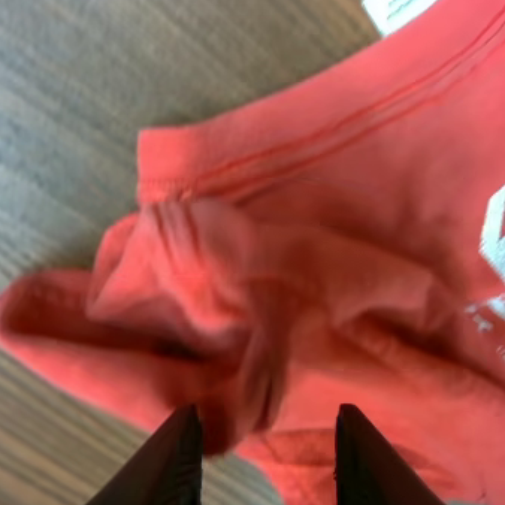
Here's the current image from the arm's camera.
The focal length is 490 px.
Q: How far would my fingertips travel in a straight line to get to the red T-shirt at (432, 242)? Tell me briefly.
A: Straight-line range from the fingertips to the red T-shirt at (432, 242): 10.5cm.
